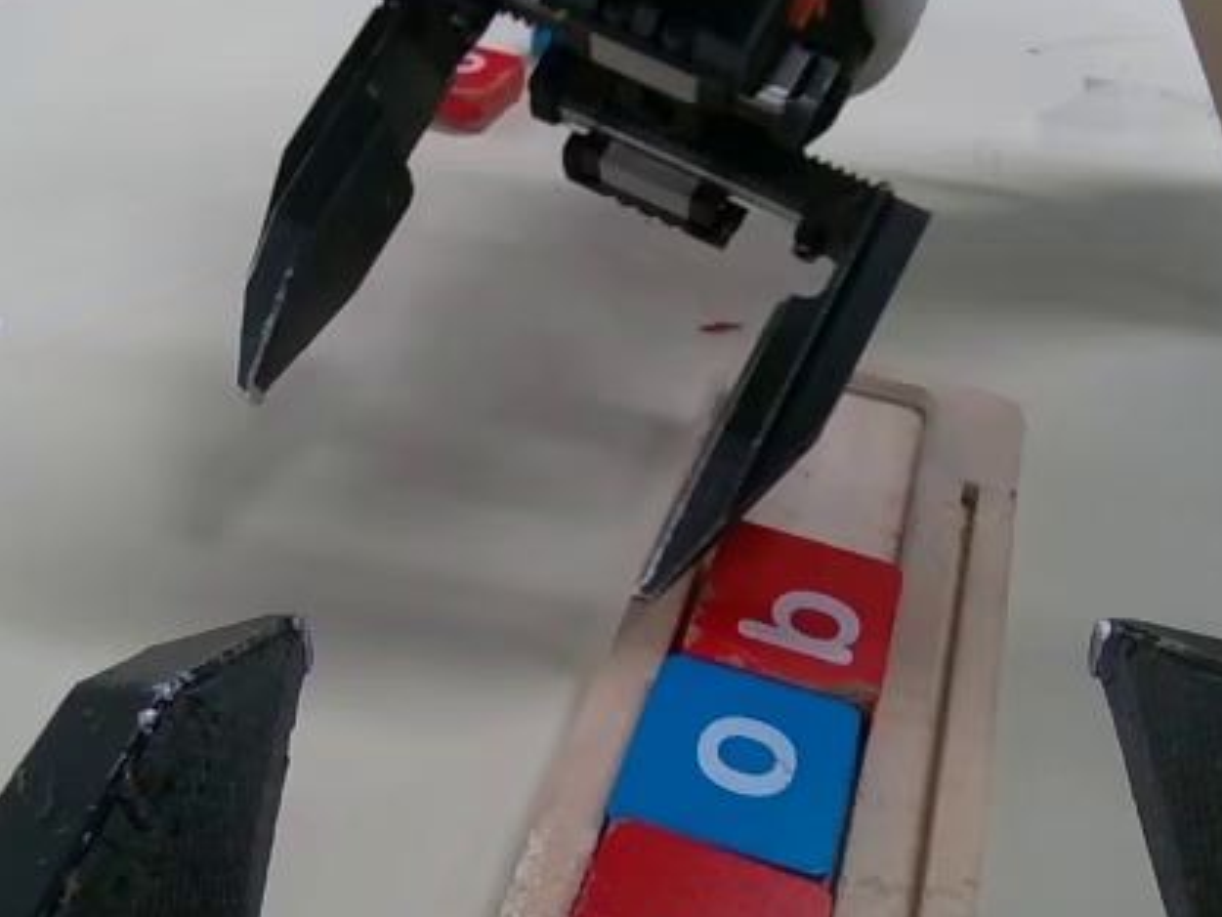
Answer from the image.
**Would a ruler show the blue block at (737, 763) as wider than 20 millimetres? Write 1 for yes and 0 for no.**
1

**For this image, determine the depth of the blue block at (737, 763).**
Approximately 16.5 centimetres.

